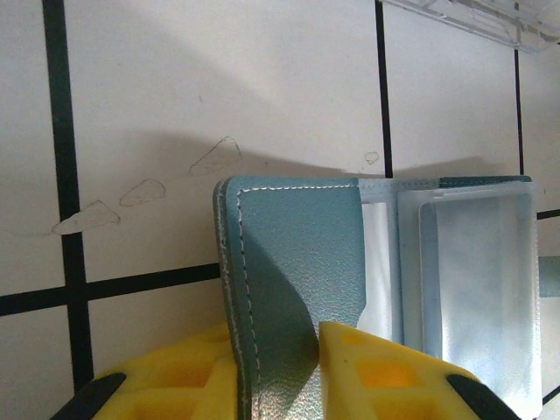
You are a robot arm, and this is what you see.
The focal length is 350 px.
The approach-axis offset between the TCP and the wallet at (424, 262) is 0.025 m.
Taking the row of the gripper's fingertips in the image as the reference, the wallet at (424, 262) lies above it.
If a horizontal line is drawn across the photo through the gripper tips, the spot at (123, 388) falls below it.
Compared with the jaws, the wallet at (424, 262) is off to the right.
